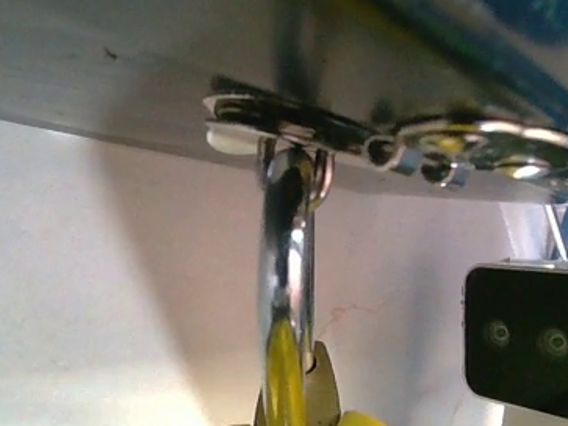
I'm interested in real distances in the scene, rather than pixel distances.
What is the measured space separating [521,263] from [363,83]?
14.4 cm

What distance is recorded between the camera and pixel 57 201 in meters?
0.106

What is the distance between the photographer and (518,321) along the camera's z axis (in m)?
0.175

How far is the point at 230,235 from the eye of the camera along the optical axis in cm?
14.1

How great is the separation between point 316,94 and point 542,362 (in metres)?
0.135

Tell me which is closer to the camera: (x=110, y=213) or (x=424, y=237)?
(x=110, y=213)

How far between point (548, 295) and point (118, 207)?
11.9 centimetres

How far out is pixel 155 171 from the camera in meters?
0.123

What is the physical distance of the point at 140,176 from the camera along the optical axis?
120 mm

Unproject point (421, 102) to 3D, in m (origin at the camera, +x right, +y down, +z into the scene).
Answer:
(0.015, -0.012, 0.065)

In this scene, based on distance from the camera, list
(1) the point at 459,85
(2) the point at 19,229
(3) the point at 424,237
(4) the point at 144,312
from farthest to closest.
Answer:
(3) the point at 424,237
(4) the point at 144,312
(2) the point at 19,229
(1) the point at 459,85

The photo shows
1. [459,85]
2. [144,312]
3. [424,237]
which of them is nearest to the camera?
[459,85]

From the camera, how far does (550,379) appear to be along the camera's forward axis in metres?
0.167

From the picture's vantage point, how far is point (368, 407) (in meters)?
0.196

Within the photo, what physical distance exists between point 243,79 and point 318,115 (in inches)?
0.50

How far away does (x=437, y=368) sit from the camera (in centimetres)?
23.6

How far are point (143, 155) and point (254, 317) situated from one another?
5.1 cm

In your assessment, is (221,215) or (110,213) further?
(221,215)

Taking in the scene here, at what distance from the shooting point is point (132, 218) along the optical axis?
0.119m

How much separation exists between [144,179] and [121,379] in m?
0.039

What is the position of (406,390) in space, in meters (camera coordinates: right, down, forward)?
(0.043, 0.063, 0.217)

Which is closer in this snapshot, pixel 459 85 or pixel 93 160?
pixel 459 85

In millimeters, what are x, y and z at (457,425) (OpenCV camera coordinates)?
(74, 90, 258)
